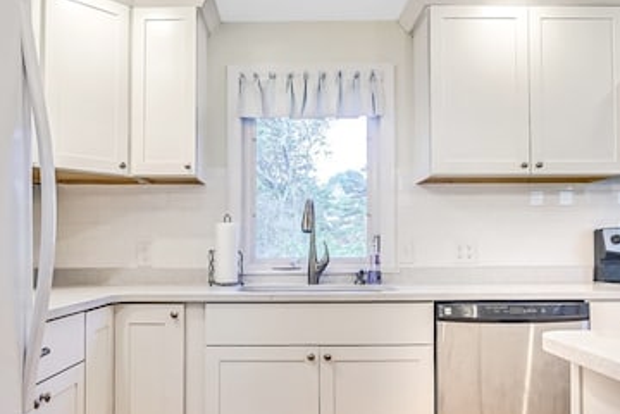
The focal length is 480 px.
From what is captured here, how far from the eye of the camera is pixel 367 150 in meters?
2.69

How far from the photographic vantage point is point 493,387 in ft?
6.30

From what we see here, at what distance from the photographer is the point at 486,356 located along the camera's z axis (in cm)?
194

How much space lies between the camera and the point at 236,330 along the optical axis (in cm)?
193

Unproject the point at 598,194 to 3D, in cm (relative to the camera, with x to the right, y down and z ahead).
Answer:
(154, -5, 265)

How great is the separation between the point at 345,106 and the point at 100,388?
183cm

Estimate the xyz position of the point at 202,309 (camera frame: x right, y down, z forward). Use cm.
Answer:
(-46, 44, 195)

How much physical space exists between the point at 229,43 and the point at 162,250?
118 centimetres

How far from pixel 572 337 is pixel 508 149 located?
1.56 metres

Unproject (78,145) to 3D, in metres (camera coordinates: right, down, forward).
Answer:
(-1.04, -0.26, 2.12)

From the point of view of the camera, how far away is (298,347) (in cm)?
192

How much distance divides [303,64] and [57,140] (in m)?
1.33

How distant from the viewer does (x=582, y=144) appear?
2386 mm

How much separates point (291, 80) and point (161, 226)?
3.47ft

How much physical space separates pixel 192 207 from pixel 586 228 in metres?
2.12

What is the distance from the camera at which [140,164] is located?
227 cm

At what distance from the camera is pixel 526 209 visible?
8.63 feet

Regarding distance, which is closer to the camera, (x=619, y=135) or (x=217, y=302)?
(x=217, y=302)

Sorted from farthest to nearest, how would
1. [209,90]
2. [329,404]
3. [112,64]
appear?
[209,90] > [112,64] > [329,404]

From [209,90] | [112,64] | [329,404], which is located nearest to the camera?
[329,404]

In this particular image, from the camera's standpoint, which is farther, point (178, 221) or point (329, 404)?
point (178, 221)

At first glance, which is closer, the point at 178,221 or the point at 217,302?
the point at 217,302

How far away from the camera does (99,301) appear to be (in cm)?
176
